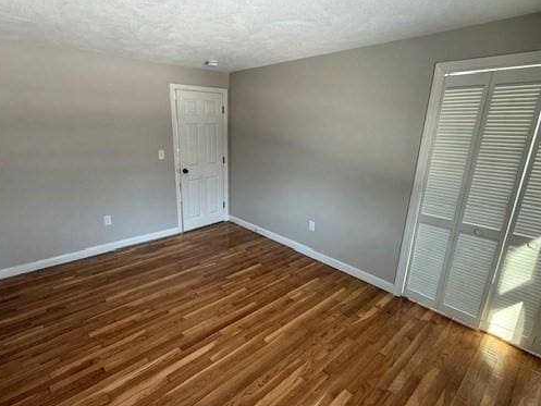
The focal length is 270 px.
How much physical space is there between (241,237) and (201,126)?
5.58ft

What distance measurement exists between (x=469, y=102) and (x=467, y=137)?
0.83 ft

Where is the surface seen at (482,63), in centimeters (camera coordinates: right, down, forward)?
(149, -98, 204)

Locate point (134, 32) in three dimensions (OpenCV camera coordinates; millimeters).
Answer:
(-1121, -1394, 2167)

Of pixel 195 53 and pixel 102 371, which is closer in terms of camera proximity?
pixel 102 371

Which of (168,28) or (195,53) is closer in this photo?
(168,28)

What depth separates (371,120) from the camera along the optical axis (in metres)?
2.66

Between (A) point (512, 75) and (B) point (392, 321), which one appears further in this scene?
(B) point (392, 321)

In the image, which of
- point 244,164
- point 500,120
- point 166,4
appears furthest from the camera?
point 244,164

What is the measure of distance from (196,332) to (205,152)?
263cm

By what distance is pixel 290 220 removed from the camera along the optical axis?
143 inches

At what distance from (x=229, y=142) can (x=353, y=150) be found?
2112 millimetres

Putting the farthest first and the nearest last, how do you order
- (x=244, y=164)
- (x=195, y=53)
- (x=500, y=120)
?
(x=244, y=164) > (x=195, y=53) > (x=500, y=120)

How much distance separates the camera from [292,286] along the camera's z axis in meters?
2.80

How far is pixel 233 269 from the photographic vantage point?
10.1ft

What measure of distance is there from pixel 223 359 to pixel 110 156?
2.60m

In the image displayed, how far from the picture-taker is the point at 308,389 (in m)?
1.72

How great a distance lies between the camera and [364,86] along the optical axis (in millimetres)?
2654

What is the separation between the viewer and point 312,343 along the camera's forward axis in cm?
208

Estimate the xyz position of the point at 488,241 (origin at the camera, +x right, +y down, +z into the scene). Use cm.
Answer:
(166, 29, 220)

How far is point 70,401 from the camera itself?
59.3 inches

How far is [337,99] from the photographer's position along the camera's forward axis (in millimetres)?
2868

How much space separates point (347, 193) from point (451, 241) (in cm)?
100
